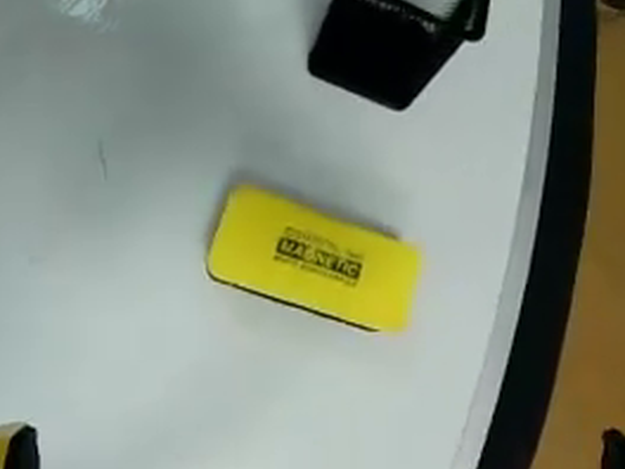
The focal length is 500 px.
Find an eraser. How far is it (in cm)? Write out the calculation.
Pixel: (308, 257)
Edge pixels: (215, 226), (414, 293)
Size in the image = sqrt((414 - 215)**2 + (293 - 226)**2) = 210 px
Real size ~ 11.1 cm
Distance from the camera = focal length * real size / size in the image = 500 * 11.1 / 210 = 26.4 cm
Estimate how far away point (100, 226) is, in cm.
26.2
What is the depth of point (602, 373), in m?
1.202
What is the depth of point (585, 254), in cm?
127.1
